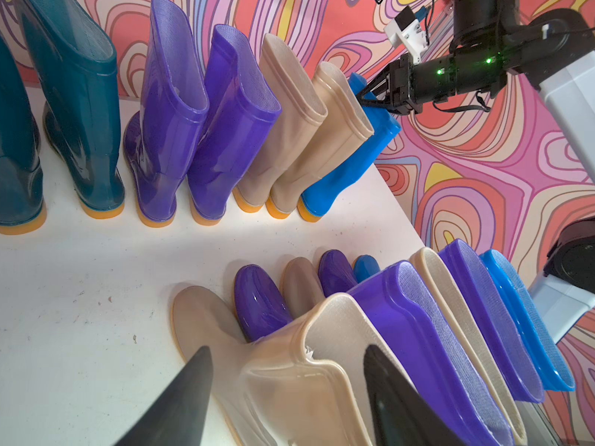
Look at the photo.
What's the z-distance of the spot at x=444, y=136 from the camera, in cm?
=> 77.2 cm
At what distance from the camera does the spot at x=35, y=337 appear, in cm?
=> 28.9 cm
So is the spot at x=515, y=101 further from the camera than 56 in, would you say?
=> no
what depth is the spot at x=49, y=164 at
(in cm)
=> 38.6 cm
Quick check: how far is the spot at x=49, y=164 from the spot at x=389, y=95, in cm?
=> 57.5 cm
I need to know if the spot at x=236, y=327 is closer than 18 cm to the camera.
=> no
